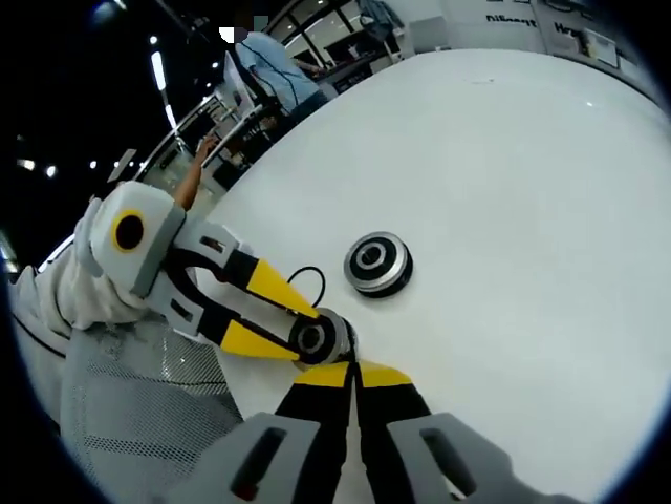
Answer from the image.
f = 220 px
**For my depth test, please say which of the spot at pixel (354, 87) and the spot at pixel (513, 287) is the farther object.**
spot at pixel (354, 87)

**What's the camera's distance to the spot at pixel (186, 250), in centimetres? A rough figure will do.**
13

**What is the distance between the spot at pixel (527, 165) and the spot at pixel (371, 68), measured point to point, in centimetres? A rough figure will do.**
233

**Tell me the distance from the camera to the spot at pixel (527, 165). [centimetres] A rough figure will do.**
13

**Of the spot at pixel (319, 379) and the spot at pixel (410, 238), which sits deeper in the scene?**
spot at pixel (410, 238)

